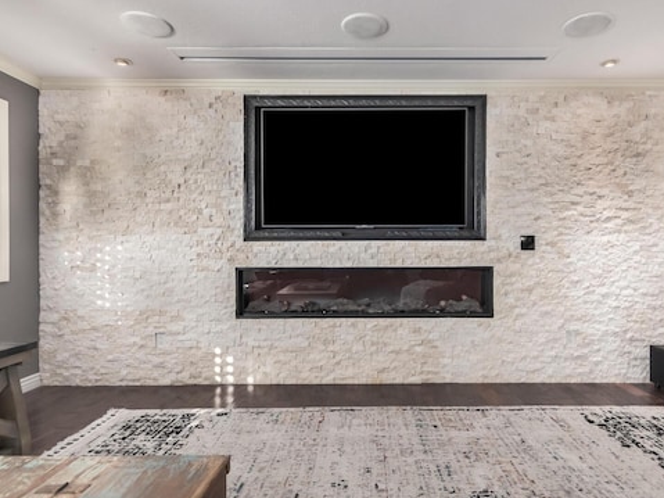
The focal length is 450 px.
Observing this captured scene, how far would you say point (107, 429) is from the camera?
304cm

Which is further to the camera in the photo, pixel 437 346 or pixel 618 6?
pixel 437 346

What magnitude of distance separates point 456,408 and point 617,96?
300 cm

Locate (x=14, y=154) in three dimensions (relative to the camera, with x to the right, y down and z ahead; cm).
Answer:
(-254, -76, 386)

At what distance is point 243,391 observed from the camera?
3.79m

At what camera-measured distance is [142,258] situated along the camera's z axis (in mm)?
4042

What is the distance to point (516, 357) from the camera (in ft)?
12.6

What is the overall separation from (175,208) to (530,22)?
10.1ft

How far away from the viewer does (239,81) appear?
3.98 m

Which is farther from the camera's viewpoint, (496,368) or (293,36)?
(496,368)

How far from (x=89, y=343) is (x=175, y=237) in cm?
117

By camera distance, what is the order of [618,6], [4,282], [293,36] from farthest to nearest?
[4,282] → [293,36] → [618,6]

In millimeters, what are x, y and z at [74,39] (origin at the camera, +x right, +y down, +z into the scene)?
(-1768, -1445, 3287)

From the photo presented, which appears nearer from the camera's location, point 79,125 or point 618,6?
point 618,6

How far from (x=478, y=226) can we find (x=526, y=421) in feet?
5.44

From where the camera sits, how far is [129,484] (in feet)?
4.22

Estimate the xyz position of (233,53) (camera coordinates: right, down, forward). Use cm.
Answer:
(-72, -145, 343)

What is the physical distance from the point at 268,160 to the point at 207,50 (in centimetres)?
100

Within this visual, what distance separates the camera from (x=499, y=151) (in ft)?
12.7

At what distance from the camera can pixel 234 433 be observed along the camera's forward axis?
2.90 metres

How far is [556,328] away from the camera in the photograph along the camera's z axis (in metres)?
3.83

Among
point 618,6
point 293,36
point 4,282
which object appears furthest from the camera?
point 4,282

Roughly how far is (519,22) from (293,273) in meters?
2.60
